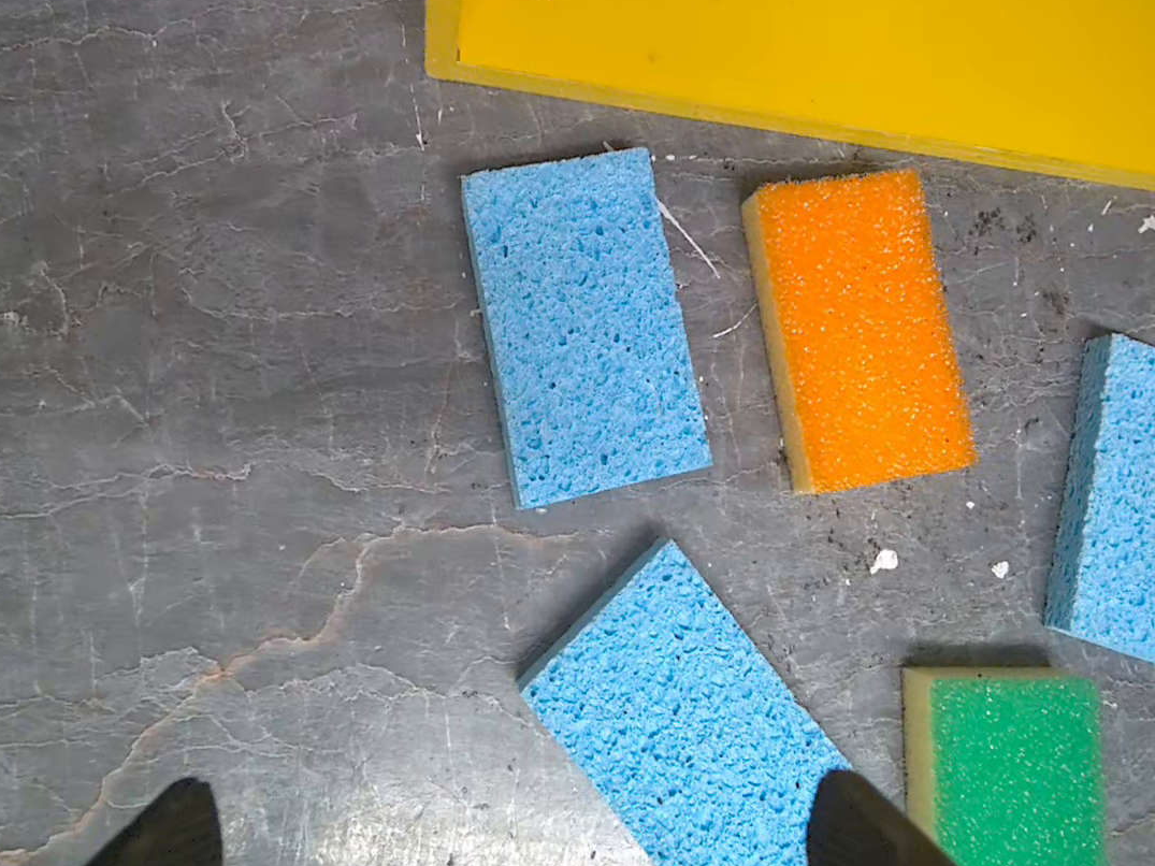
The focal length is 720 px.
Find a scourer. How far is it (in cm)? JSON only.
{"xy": [858, 337], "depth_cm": 28.0}
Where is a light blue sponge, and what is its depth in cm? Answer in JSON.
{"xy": [1153, 539], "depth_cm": 29.4}
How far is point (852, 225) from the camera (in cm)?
28.5
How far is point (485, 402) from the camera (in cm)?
27.8
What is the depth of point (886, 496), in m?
0.296
